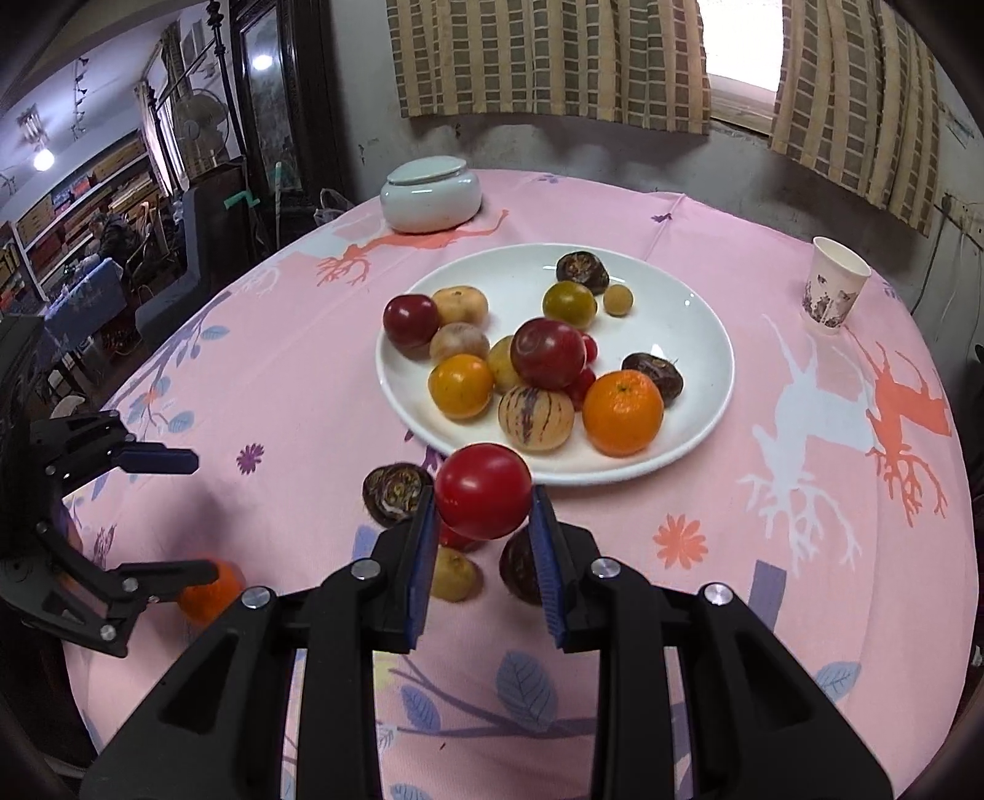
Does reaching the pale ceramic jar with the camera take a longer move than reaching the red cherry tomato at pixel <483, 487>? Answer: Yes
If the pale ceramic jar rested centered on top of the red cherry tomato at pixel <483, 487>, would it hide the red cherry tomato at pixel <483, 487> from a camera looking straight down? Answer: Yes
Starting a slow downward pan at the top of the picture, which would a viewer see before the other: the red cherry tomato at pixel <483, 487> or the pale ceramic jar? Answer: The pale ceramic jar
If the two objects were actually the same size, which would look smaller in the image, the pale ceramic jar or the red cherry tomato at pixel <483, 487>? Answer: The pale ceramic jar
